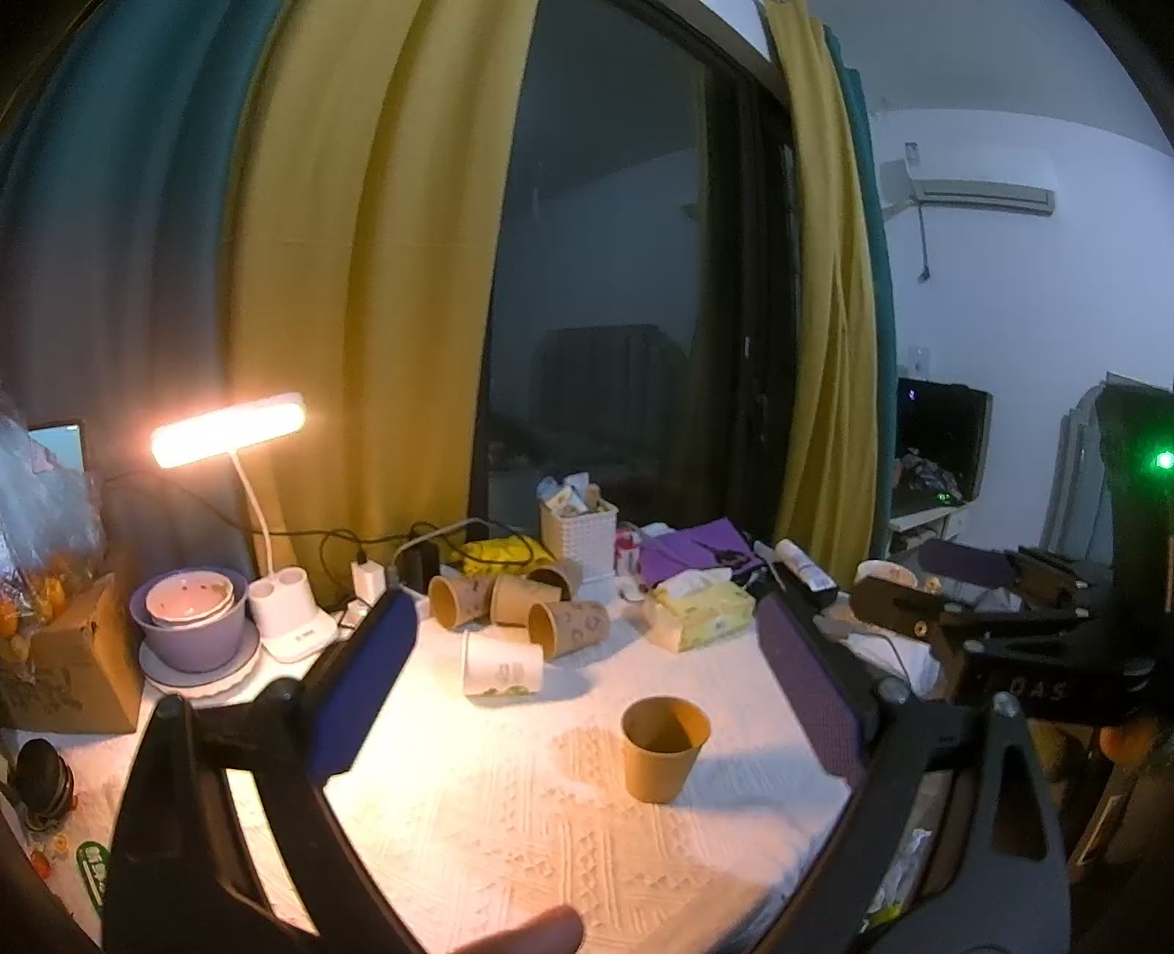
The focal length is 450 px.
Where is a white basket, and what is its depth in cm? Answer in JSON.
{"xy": [585, 538], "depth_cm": 68.1}
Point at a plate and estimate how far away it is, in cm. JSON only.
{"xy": [226, 674], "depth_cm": 33.6}
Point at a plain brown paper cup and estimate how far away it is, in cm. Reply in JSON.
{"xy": [458, 601], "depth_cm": 53.1}
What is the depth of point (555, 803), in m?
0.298
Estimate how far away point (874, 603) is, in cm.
14.5
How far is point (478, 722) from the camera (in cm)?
38.8
